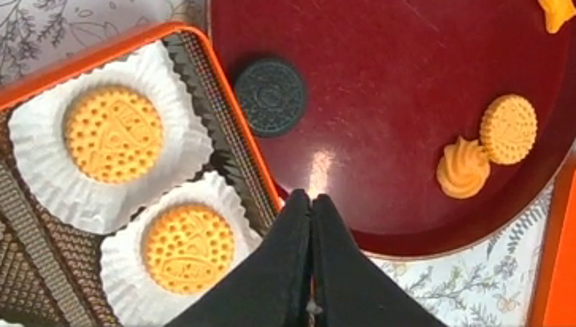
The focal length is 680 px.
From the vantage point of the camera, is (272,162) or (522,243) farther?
(522,243)

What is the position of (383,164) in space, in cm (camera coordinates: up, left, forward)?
(0.0, -6.1, 43.5)

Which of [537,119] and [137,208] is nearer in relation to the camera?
[137,208]

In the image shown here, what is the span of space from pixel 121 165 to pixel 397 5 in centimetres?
19.7

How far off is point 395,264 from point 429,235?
0.097ft

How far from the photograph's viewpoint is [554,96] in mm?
494

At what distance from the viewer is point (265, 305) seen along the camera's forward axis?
0.291ft

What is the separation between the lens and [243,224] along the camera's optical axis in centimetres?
38.5

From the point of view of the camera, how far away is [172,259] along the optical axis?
37.0 centimetres

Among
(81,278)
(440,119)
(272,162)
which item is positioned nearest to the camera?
(81,278)

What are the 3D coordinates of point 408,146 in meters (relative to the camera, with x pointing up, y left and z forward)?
(0.011, -0.079, 0.442)

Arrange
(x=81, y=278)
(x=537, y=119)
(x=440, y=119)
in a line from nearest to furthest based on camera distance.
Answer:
1. (x=81, y=278)
2. (x=440, y=119)
3. (x=537, y=119)

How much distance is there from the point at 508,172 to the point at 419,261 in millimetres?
93

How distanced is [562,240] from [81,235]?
34.9 cm

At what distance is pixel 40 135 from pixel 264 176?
110 mm

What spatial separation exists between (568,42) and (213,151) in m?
0.291

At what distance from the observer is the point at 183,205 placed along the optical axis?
0.373 metres

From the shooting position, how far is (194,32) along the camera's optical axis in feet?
1.016

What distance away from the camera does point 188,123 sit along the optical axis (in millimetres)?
367

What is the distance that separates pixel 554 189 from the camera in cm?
51.5

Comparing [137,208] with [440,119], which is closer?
[137,208]

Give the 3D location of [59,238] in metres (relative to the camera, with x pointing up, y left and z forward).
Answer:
(-0.037, 0.113, 0.347)

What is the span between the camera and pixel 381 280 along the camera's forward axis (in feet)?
0.320
